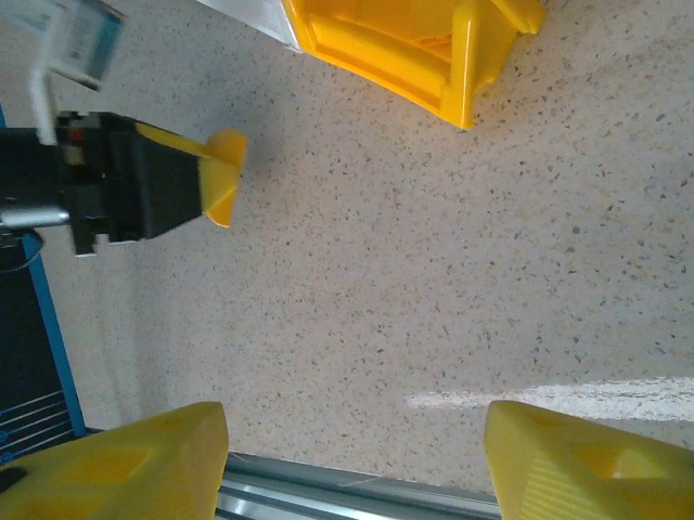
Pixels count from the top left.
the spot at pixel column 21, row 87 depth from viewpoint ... 61.5 centimetres
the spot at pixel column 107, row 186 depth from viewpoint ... 23.6 centimetres
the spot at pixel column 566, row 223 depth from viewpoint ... 21.4 centimetres
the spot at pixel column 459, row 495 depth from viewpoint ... 28.1 centimetres
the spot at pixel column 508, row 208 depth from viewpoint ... 23.0 centimetres
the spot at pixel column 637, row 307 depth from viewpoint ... 20.2 centimetres
